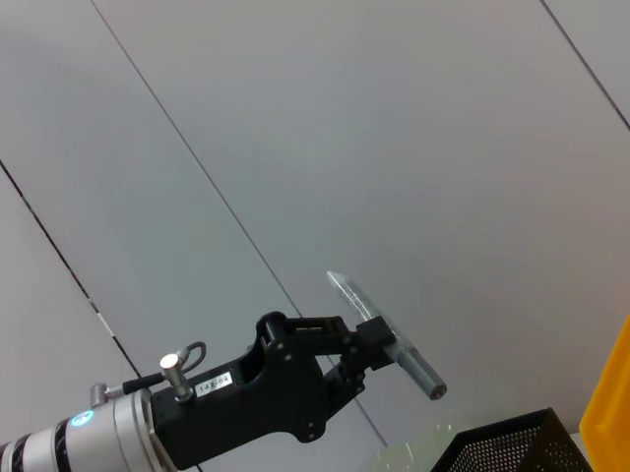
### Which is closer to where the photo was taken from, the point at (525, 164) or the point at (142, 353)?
The point at (525, 164).

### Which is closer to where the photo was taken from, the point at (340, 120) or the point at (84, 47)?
The point at (340, 120).

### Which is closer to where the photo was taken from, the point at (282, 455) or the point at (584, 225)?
The point at (584, 225).

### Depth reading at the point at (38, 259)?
37.1 in.

